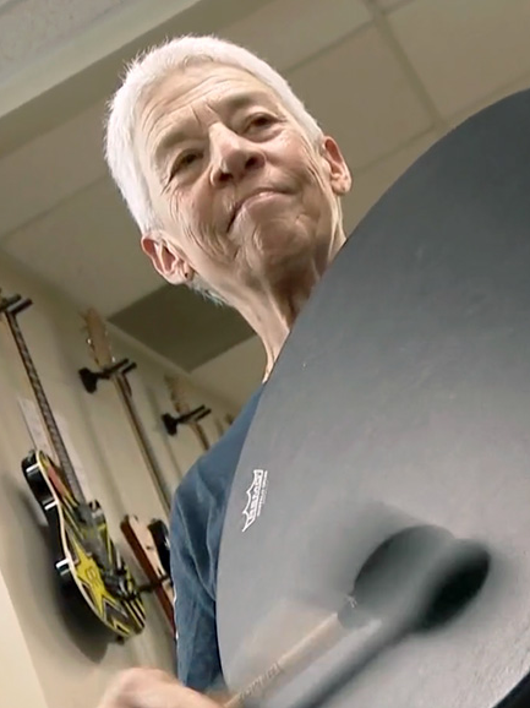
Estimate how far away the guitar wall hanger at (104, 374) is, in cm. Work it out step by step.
Edges: (85, 390), (134, 361)
Physical size ≈ 14.7 cm
Size in the image = √((134 − 85)² + (390 − 361)²) = 57 px
Focal length ≈ 990 px
Depth = focal length × physical size / size in the image = 990 × 14.7 / 57 = 255.3 cm
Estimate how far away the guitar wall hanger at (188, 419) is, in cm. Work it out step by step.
Edges: (162, 423), (211, 412)
Physical size ≈ 14.8 cm
Size in the image = √((211 − 162)² + (423 − 412)²) = 50 px
Depth = focal length × physical size / size in the image = 990 × 14.8 / 50 = 293.0 cm
